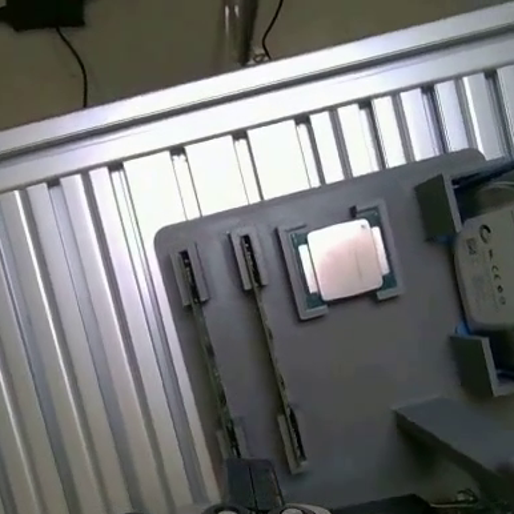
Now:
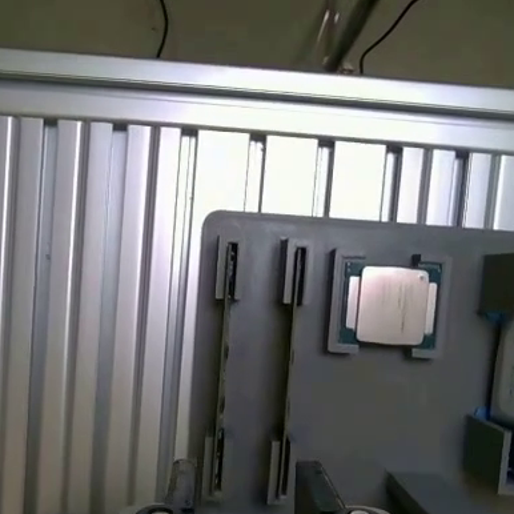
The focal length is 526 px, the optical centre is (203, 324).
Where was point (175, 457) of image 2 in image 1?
[198, 458]
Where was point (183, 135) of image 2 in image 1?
[111, 171]
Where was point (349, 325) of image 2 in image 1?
[312, 290]
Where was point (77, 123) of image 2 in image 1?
[15, 192]
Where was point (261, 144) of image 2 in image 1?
[183, 155]
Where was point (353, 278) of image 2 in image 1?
[302, 247]
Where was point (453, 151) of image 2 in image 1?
[355, 104]
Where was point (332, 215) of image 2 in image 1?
[266, 196]
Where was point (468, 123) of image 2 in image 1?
[358, 75]
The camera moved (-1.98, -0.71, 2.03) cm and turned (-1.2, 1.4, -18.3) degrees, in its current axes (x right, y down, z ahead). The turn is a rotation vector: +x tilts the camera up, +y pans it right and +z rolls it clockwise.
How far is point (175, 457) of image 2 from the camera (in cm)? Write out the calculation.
Match in image 1: (198, 458)
Lens distortion: small
Corrected for the turn = (198, 458) rotated by (1.2, -1.4, 18.3) degrees = (145, 436)
Disparity in x = 145 − 175 = -30 px
Pixels from centre = 145 − 203 = -58 px
Depth = (focal length × move right − pixels from centre × move ahead) / disparity = (526 × (-1.98) − (-58) × 2.03) / (-30) = (-1041.48 − (-117.74)) / (-30) = -923.74 / (-30) = 30.8 cm
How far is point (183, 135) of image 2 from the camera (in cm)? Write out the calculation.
Match in image 1: (111, 171)
Lens distortion: small
Corrected for the turn = (111, 171) rotated by (1.2, -1.4, 18.3) degrees = (152, 135)
Disparity in x = 152 − 183 = -31 px
Pixels from centre = 152 − 203 = -51 px
Depth = (focal length × move right − pixels from centre × move ahead) / disparity = (526 × (-1.98) − (-51) × 2.03) / (-31) = (-1041.48 − (-103.53)) / (-31) = -937.95 / (-31) = 30.3 cm
